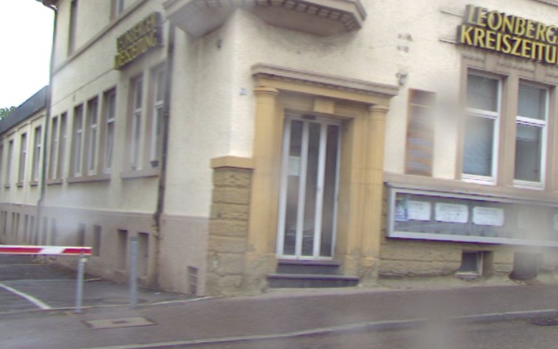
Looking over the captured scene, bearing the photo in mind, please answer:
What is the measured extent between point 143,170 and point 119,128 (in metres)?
2.17

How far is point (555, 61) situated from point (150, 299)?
887 cm

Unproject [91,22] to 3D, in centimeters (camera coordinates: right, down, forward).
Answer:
(-499, -386, 1860)

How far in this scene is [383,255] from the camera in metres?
11.6

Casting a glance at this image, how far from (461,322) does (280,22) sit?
497cm

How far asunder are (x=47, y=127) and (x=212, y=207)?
14404 millimetres

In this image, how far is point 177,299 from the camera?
9.93 metres

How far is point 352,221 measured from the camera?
11400mm

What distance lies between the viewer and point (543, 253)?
1344cm

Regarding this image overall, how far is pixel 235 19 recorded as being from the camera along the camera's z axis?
411 inches

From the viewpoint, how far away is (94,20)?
18.1 meters

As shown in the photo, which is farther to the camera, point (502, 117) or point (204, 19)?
point (502, 117)

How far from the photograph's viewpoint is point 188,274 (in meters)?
11.2

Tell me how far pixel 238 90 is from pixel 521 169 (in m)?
6.77

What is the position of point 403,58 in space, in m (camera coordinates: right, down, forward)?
(2.08, -1.87, 11.93)

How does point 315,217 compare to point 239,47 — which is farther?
point 315,217

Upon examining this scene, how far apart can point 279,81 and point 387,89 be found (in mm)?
1992

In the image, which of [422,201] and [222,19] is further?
[422,201]

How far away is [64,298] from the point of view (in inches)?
367

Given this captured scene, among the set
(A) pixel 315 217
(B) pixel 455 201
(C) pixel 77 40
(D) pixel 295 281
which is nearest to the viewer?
(D) pixel 295 281

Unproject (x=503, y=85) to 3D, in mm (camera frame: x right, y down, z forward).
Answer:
(4100, -1560, 13071)

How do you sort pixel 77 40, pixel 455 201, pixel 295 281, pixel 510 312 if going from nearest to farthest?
pixel 510 312 → pixel 295 281 → pixel 455 201 → pixel 77 40

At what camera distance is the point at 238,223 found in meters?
10.4
